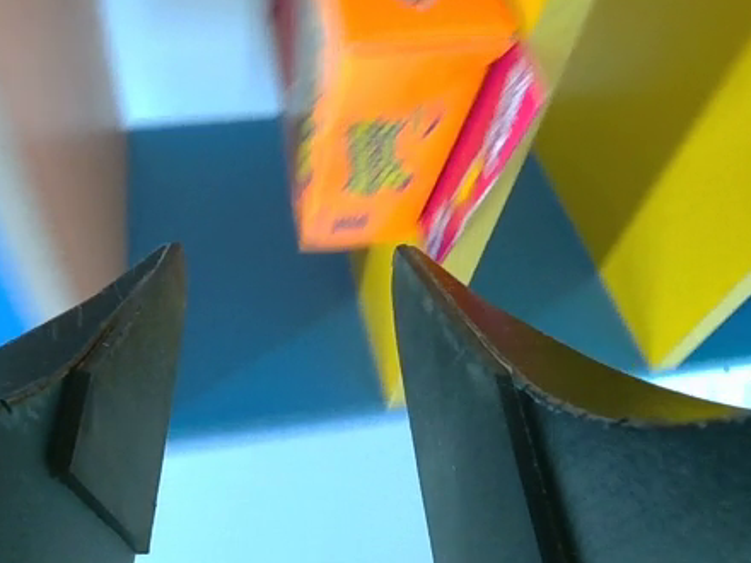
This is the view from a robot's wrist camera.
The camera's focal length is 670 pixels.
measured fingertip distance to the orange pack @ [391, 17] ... 2.6 inches.
